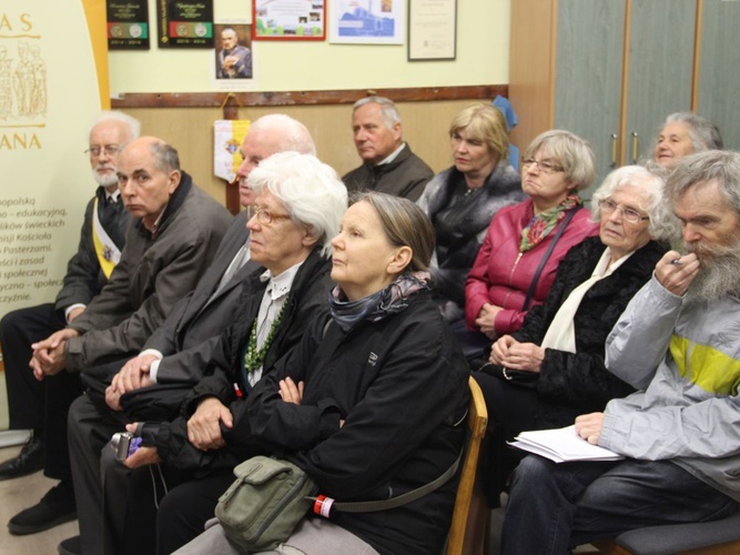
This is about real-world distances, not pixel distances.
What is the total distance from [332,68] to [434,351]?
303 cm

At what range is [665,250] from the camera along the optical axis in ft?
9.19

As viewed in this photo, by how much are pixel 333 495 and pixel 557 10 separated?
3.44m

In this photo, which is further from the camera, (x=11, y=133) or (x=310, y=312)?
(x=11, y=133)

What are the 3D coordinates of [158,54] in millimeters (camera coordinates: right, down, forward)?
(-990, -1039, 4522)

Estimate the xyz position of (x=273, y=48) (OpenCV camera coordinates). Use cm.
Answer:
(-47, -112, 474)

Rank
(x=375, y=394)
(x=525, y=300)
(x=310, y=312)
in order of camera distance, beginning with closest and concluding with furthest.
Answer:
(x=375, y=394) → (x=310, y=312) → (x=525, y=300)

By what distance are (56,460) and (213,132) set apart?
1786mm

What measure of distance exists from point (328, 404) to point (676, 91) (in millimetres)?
3688

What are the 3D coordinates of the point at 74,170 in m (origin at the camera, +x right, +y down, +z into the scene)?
(-1.29, -0.47, 4.22)

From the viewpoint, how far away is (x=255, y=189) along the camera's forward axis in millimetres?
2833

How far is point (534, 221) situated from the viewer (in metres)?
3.39

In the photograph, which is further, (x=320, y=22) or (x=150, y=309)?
(x=320, y=22)

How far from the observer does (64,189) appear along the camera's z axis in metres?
4.21

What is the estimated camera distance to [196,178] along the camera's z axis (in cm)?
472

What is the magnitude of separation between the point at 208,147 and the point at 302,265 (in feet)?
7.13

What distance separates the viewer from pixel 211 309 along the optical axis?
3130 millimetres

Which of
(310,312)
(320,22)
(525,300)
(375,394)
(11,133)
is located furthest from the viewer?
(320,22)

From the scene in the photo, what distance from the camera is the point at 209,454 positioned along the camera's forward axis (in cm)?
252

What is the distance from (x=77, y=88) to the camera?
4153mm

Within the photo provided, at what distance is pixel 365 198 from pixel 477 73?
3.08 metres

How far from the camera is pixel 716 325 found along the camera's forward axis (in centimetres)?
225

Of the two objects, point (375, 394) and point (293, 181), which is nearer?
point (375, 394)
